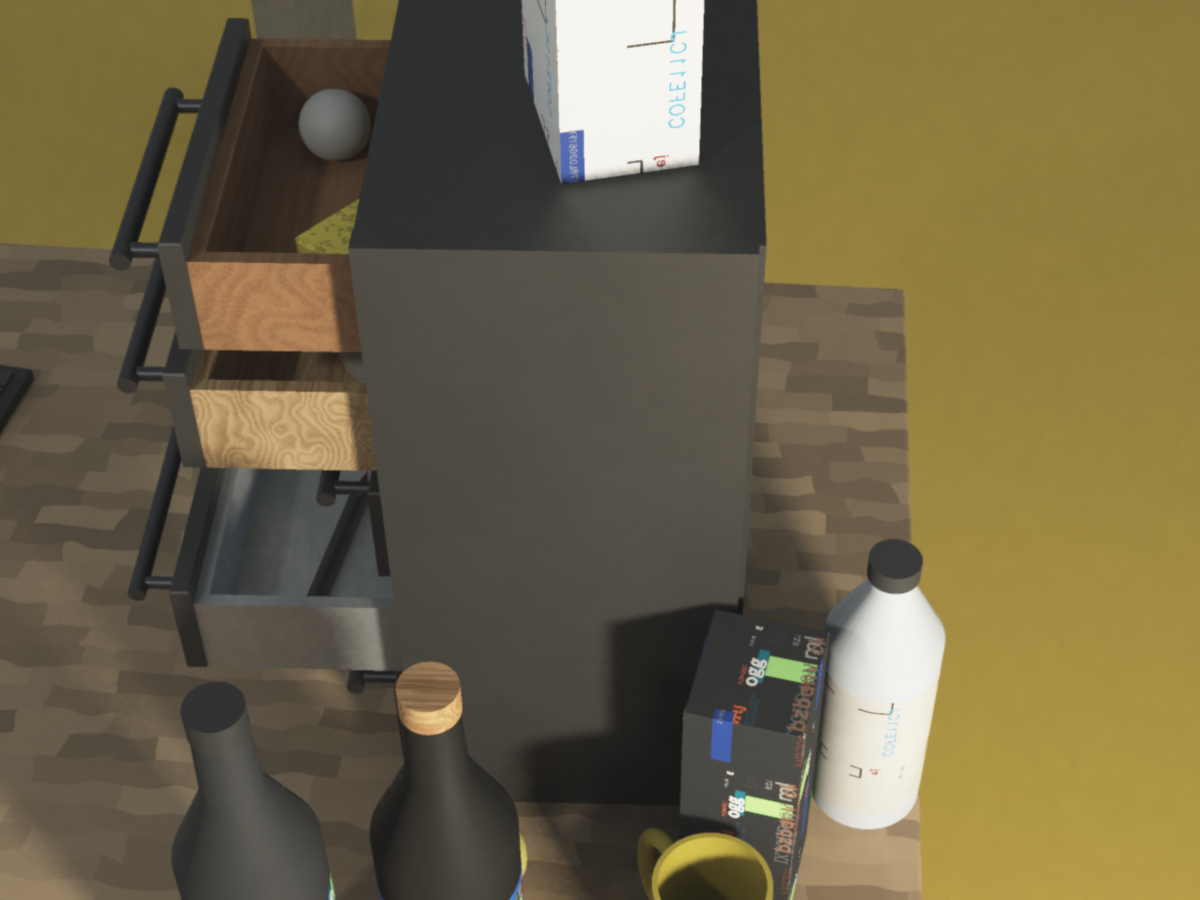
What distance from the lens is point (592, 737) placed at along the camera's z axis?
117.6cm

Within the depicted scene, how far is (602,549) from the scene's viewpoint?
1.056m

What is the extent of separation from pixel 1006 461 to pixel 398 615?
151.6 cm

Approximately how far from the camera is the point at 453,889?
0.966 metres

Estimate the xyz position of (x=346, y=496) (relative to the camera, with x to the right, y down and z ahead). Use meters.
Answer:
(-0.165, 0.030, 1.273)

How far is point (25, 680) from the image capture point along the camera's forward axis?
4.260 ft

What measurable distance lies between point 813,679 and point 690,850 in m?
0.123

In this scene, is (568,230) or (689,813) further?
(689,813)

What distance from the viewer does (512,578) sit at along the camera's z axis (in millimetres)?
1076

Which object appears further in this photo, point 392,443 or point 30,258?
point 30,258

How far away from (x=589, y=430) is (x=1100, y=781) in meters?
1.319

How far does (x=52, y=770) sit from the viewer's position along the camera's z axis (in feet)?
4.091

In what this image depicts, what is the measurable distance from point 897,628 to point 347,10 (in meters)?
2.046

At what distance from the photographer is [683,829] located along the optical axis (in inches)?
43.44

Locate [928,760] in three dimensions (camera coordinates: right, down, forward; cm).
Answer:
(36.2, 34.2, 215.4)

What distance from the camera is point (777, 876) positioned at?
111.1 centimetres
